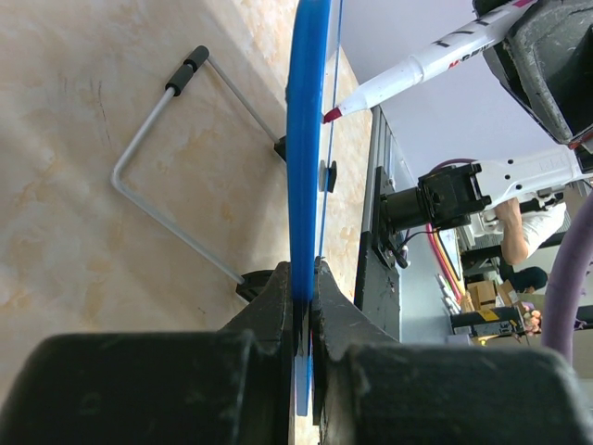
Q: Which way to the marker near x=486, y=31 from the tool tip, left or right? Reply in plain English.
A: Right, I think.
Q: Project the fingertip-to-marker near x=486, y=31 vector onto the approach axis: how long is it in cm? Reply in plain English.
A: Approx. 4.2 cm.
